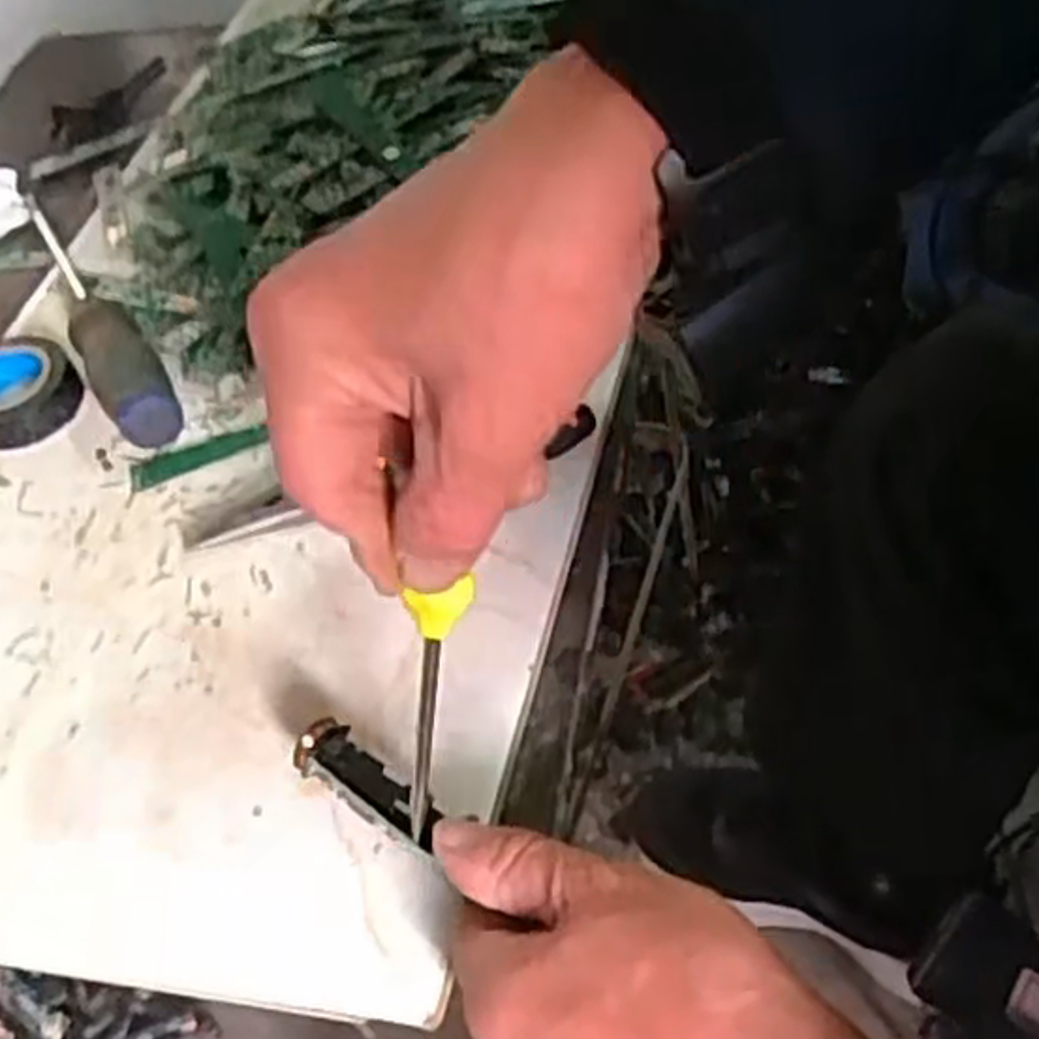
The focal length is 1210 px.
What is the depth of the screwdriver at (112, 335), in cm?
55.9
